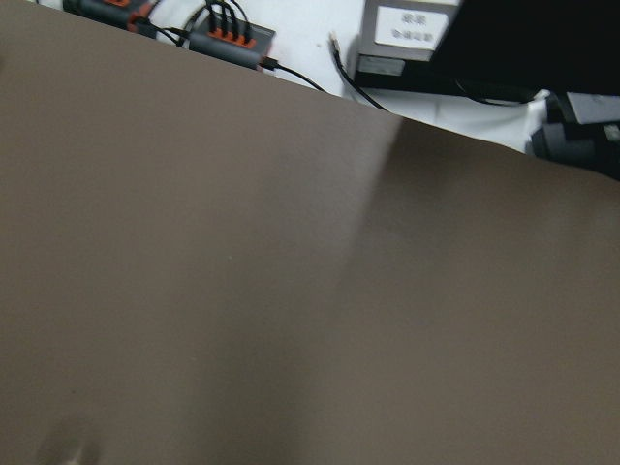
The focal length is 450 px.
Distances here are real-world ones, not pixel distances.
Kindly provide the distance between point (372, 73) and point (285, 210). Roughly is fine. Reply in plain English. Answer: I get 19 cm.
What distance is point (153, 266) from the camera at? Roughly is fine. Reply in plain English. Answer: Somewhere near 40 cm.
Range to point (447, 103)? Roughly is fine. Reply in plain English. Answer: 49 cm.
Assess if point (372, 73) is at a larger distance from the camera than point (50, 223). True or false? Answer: true
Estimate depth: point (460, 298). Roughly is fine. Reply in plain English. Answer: Looks like 40 cm.
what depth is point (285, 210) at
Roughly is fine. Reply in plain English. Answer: Looks like 41 cm.
